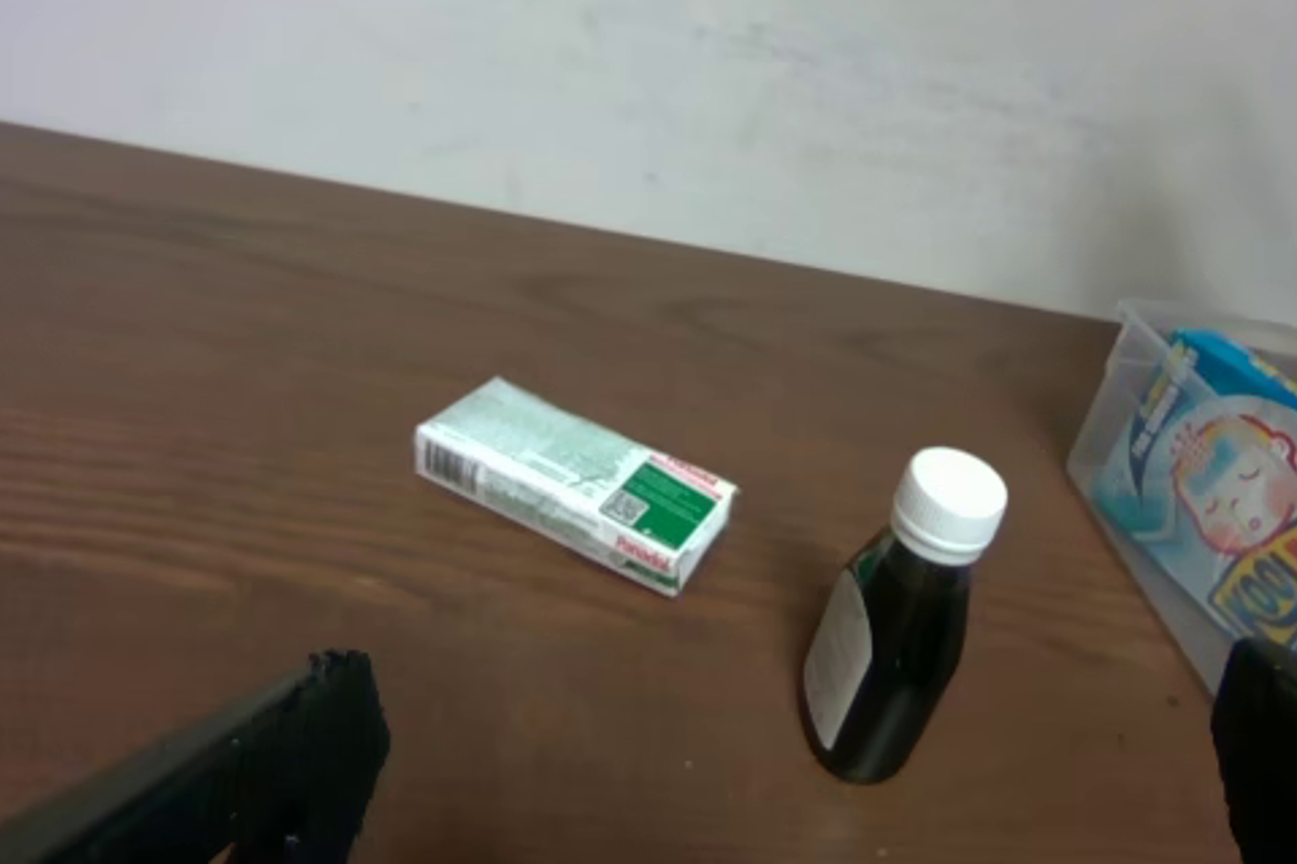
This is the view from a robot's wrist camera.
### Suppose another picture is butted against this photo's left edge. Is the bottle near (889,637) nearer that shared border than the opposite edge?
No

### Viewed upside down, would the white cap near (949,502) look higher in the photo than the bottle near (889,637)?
No

